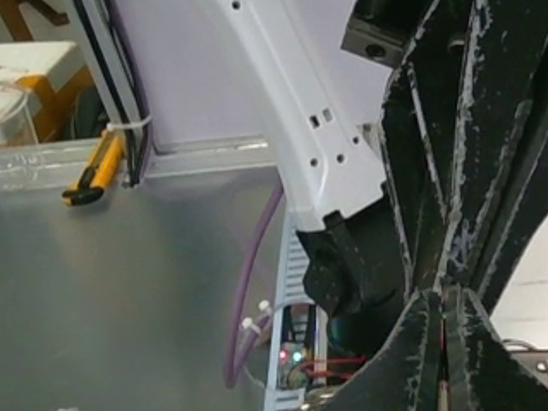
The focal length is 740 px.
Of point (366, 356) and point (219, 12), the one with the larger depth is point (366, 356).
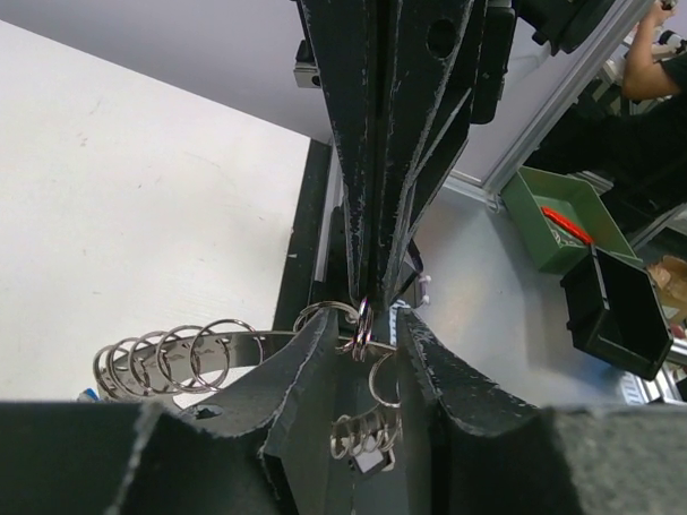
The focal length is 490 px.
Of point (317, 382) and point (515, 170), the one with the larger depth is point (515, 170).
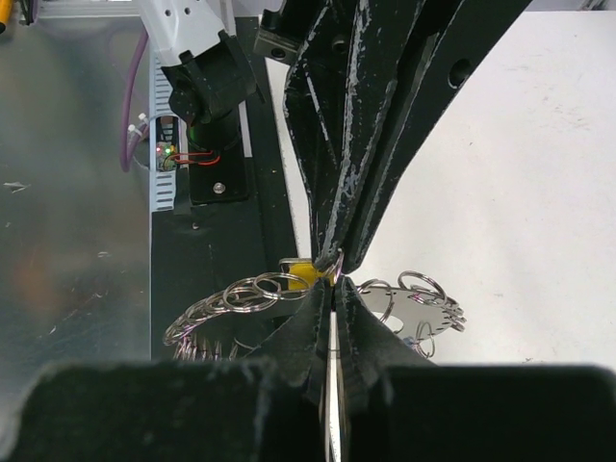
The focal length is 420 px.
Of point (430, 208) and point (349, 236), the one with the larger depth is point (430, 208).
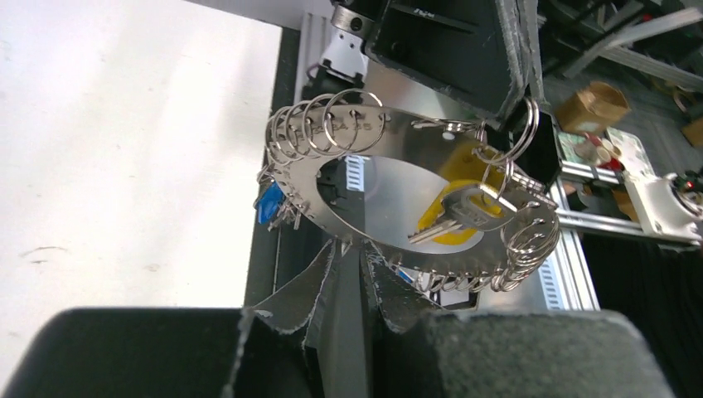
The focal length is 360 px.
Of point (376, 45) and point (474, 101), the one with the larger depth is point (376, 45).
